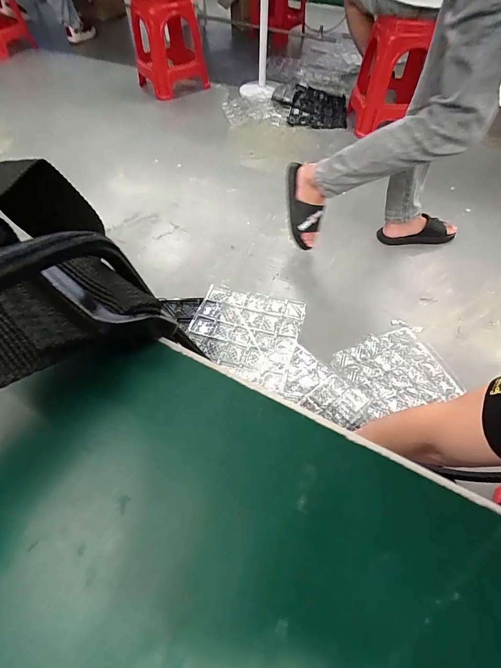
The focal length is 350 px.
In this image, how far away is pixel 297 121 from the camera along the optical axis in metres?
1.808

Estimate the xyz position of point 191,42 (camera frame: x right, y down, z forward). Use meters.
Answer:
(-0.373, -1.843, 2.192)

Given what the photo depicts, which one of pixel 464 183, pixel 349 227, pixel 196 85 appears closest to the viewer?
pixel 349 227

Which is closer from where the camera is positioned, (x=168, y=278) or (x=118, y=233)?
(x=168, y=278)

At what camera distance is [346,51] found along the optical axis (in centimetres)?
222.7

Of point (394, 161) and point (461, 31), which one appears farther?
point (394, 161)

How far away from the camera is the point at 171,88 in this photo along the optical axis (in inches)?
83.49

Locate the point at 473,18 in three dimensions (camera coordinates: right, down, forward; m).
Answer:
(0.387, -0.549, 0.603)

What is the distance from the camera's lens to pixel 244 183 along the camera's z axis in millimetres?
1523

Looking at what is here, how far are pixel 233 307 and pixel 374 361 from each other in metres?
0.430

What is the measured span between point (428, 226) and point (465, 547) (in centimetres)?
129.8

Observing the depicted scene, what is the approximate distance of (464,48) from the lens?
638 mm

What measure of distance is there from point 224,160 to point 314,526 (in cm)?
172.9

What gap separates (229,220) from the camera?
1.326m

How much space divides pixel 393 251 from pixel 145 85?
6.651 feet

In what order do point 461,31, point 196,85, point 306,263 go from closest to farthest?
1. point 461,31
2. point 306,263
3. point 196,85

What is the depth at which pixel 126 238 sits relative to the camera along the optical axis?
128.0 centimetres

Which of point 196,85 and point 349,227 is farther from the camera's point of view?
point 196,85

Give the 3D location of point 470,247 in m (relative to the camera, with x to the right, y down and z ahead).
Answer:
(0.751, -0.295, 1.184)

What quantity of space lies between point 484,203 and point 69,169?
5.980 ft

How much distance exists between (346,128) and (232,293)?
119.9 cm

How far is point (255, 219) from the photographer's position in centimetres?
132.8

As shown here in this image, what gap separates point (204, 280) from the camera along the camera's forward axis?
3.757 ft
